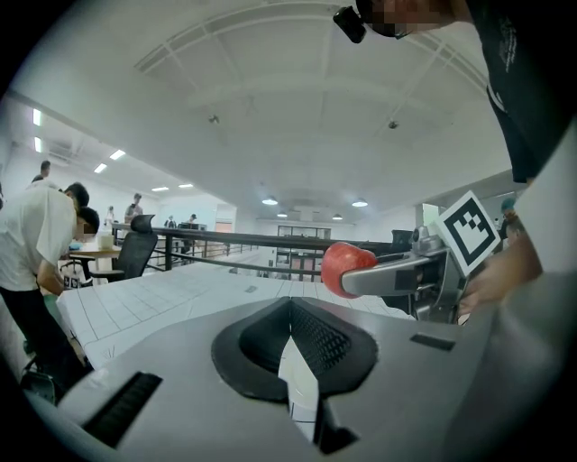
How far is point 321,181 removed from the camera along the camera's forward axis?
171.67 inches

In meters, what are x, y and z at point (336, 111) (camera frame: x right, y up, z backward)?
(0.894, 2.264, -2.031)

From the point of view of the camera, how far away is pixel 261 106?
206.8 centimetres

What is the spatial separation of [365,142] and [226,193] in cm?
415.1

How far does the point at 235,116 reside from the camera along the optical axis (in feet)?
7.36

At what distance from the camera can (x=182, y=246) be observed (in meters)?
2.80

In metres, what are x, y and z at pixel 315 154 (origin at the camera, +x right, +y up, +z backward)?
(0.688, 1.982, -3.279)

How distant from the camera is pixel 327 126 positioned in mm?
2413

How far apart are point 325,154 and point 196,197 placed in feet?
15.38

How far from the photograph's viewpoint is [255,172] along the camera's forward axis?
4.23m

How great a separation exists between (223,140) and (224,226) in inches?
115.55

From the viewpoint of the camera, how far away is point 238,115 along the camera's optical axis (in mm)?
2226

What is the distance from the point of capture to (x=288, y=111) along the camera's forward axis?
216.9cm

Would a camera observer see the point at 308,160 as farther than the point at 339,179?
No

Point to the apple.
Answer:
[347, 267]

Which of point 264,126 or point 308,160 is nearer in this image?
point 264,126

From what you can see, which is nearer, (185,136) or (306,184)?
(185,136)

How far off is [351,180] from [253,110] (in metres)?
3.32
